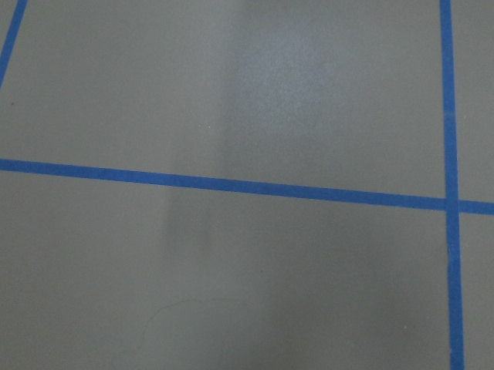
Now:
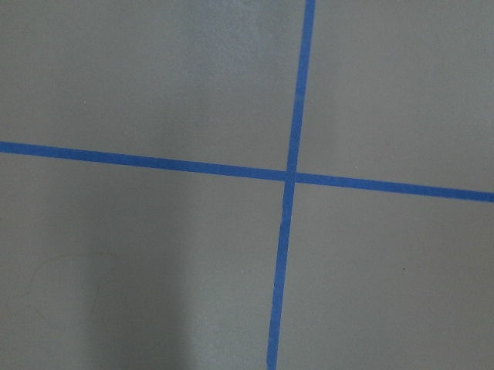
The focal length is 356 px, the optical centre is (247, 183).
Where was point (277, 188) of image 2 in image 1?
[437, 219]
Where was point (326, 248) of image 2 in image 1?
out of view
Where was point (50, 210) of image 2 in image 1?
[168, 246]
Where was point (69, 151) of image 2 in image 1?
[192, 179]
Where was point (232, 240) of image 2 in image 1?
[388, 286]
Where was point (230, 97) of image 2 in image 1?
[369, 117]
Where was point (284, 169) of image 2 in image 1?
[443, 196]
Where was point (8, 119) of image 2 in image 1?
[128, 146]
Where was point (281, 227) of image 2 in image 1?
[448, 269]
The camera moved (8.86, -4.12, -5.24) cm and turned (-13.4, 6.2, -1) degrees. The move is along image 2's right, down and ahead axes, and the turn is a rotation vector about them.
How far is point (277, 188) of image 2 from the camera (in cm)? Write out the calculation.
Same point in image 1: (437, 219)
Lens distortion: small
Corrected for the turn = (437, 219) rotated by (13.4, -6.2, 1) degrees = (390, 138)
Disparity in x = 390 − 277 = 113 px
Pixels from centre = 390 − 247 = 143 px
Depth = (focal length × move right − pixels from centre × move ahead) ÷ disparity = (356 × 8.86 − 143 × (-5.24)) ÷ 113 = (3154.16 − (-749.32)) ÷ 113 = 3903.48 ÷ 113 = 34.5 cm
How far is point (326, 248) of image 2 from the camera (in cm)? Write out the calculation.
Same point in image 1: out of view, so can't triangulate
Depth ≈ 34.8 cm
